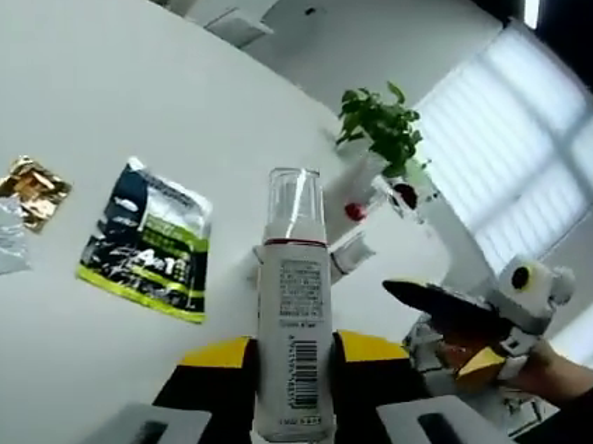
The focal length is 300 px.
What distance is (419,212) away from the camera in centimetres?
168.5

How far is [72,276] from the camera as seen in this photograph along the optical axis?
6.95 inches

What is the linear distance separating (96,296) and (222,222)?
192mm

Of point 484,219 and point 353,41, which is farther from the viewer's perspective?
point 353,41

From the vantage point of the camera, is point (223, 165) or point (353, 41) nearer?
point (223, 165)

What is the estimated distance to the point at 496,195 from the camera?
202.9 centimetres

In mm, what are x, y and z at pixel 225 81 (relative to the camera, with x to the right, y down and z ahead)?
(-183, -361, 689)

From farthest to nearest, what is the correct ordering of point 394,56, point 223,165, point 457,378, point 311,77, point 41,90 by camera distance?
point 311,77 > point 394,56 > point 223,165 > point 41,90 > point 457,378

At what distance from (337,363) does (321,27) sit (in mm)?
3462

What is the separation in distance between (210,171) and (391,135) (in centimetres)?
78.1

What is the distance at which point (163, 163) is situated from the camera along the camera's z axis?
1.101 feet

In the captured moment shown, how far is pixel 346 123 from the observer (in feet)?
3.514

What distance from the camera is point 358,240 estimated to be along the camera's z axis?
1.000ft

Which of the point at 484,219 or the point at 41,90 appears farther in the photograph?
the point at 484,219

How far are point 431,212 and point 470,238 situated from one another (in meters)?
0.415

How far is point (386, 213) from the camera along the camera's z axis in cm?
103.1

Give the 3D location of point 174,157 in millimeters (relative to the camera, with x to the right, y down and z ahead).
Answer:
(-160, -83, 360)

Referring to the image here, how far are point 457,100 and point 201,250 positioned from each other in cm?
262.6

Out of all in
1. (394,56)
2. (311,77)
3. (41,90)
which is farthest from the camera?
(311,77)

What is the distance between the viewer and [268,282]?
112 millimetres

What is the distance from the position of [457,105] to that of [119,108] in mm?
2605

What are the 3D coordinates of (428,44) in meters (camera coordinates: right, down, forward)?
(1.275, -1.643, 2.225)

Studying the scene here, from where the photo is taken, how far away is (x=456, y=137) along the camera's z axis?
7.191 ft
